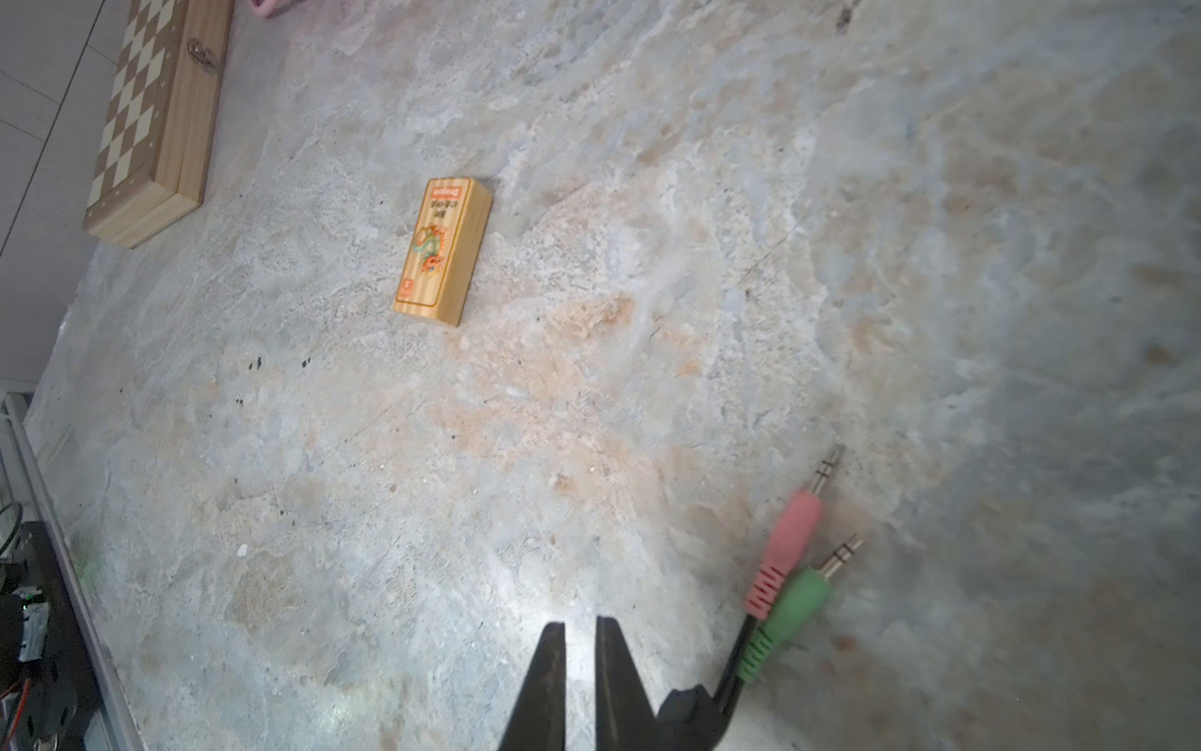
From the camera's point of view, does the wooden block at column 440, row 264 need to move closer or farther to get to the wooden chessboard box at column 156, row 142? farther
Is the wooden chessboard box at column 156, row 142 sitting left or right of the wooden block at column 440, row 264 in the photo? left
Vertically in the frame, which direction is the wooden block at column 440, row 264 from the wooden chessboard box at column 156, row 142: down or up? down
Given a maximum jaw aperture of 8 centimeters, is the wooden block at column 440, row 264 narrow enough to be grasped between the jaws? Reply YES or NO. YES
